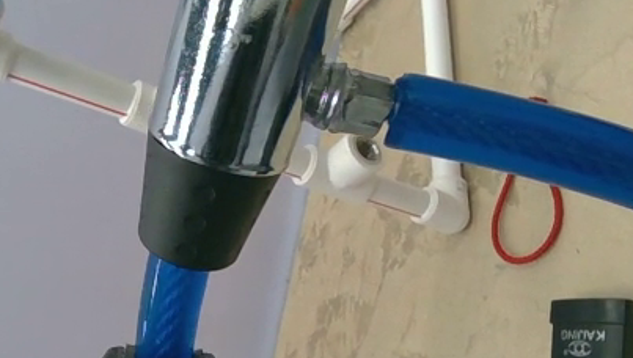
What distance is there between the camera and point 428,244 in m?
0.668

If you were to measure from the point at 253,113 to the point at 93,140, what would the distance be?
709mm

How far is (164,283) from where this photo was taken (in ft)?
0.391

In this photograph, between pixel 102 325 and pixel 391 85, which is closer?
pixel 391 85

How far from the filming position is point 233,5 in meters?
0.098

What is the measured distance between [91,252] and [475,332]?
0.428 m

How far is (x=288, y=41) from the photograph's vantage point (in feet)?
0.333

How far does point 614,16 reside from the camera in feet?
1.904

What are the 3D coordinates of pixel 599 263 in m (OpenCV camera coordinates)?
(0.196, 0.061, 0.512)

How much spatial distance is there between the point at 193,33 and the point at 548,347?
48.1 cm

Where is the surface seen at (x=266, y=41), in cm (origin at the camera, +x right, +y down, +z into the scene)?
(-0.8, -2.0, 10.0)

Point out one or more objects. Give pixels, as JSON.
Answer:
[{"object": "blue cable", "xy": [159, 314]}]

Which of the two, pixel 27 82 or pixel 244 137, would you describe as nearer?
pixel 244 137

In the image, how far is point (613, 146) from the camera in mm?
116

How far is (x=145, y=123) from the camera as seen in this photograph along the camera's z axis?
0.467m

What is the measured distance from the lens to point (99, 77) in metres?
0.451

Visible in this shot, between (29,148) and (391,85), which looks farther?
(29,148)

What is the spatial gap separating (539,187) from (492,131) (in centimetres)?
49.0
